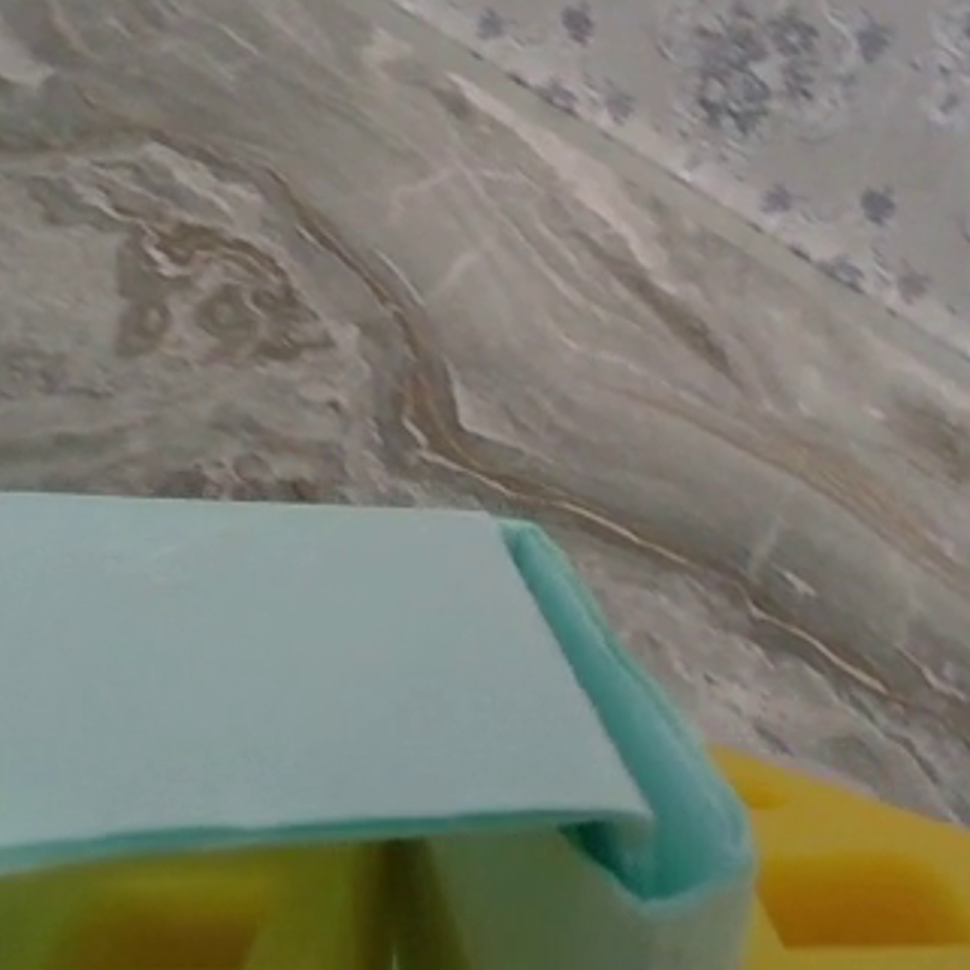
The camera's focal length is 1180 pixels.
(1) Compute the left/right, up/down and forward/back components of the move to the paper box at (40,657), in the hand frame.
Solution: 3.1 centimeters left, then 2.2 centimeters up, then 0.9 centimeters back
